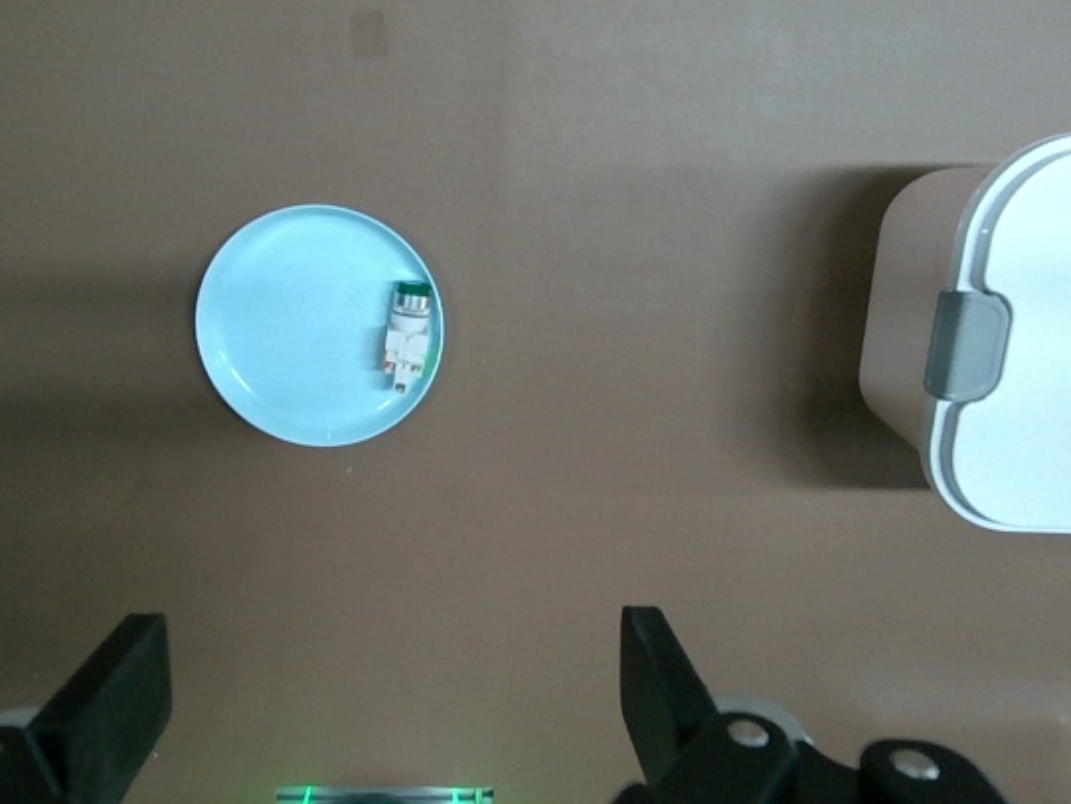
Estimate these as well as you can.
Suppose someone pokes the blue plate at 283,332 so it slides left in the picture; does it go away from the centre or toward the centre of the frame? Away from the centre
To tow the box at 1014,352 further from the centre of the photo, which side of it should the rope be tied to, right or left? Right
